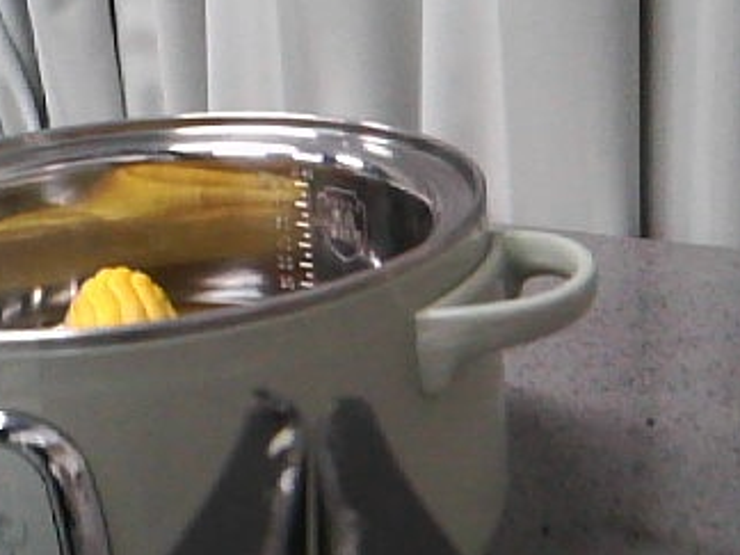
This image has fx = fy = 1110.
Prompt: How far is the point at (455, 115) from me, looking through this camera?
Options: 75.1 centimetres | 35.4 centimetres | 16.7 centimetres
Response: 75.1 centimetres

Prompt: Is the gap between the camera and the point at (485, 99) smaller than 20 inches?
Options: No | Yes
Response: No

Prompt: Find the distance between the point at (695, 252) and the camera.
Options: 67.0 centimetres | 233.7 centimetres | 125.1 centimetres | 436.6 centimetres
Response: 67.0 centimetres

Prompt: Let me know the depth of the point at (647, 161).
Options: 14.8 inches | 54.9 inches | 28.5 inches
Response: 28.5 inches

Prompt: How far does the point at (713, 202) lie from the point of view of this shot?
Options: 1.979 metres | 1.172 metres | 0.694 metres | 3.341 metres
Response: 0.694 metres

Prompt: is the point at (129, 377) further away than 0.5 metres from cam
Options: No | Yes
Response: No

